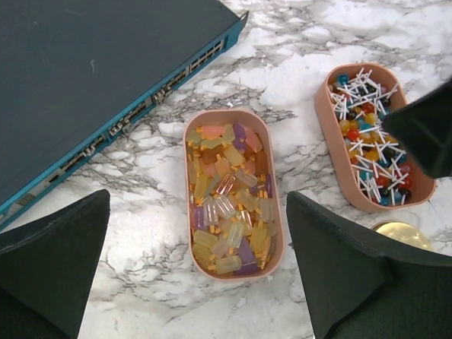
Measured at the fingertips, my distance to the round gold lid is 0.32 metres.
